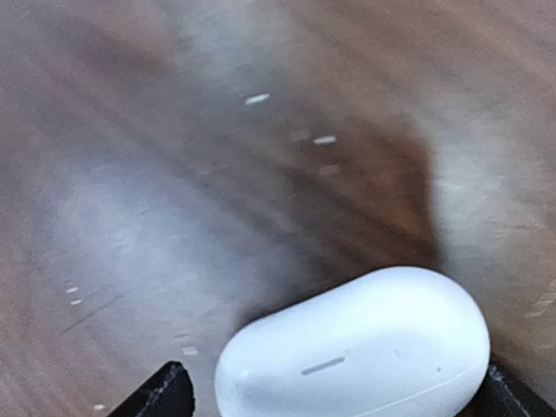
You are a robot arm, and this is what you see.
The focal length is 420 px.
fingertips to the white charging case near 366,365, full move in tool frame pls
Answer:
right 0.7 centimetres, then up 2.0 centimetres, then back 0.9 centimetres
